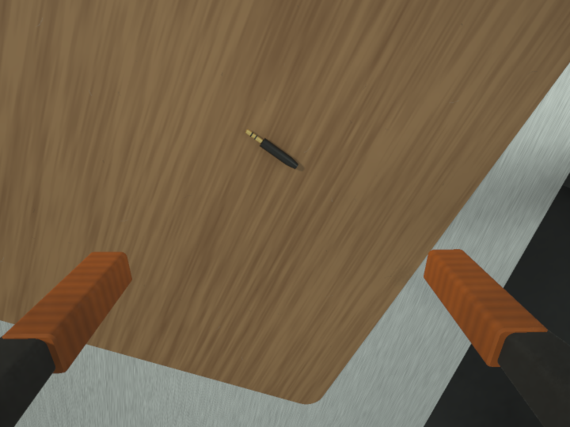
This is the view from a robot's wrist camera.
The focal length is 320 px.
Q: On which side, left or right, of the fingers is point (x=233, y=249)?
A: Left.
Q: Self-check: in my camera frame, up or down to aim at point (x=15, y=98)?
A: Up.
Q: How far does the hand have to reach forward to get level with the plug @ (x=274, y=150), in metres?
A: 0.149 metres.
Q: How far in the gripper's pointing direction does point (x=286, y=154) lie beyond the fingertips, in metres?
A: 0.151 metres.
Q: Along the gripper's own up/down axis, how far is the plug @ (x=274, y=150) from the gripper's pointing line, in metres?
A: 0.003 metres up.
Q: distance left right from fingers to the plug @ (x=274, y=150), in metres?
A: 0.003 metres left.
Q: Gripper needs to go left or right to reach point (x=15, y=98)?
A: Left.
